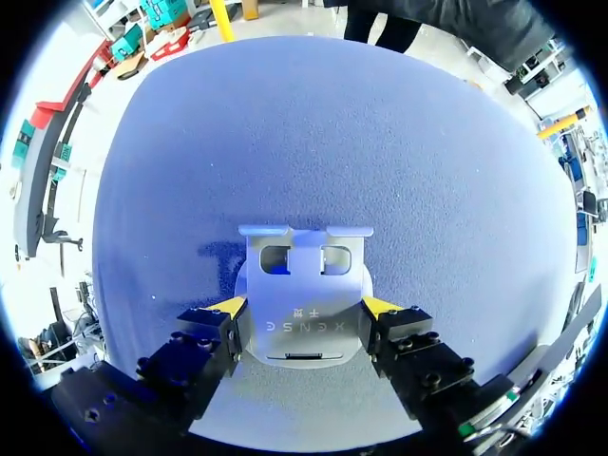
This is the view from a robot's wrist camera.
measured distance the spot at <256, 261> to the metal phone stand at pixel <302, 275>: 1.0 inches.
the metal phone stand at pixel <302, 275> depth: 3.9 inches.
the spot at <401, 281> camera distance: 4.7 inches.
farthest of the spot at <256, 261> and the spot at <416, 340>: The spot at <256, 261>.
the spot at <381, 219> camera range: 4.9 inches.
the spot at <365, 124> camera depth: 5.1 inches.
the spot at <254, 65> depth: 5.2 inches.
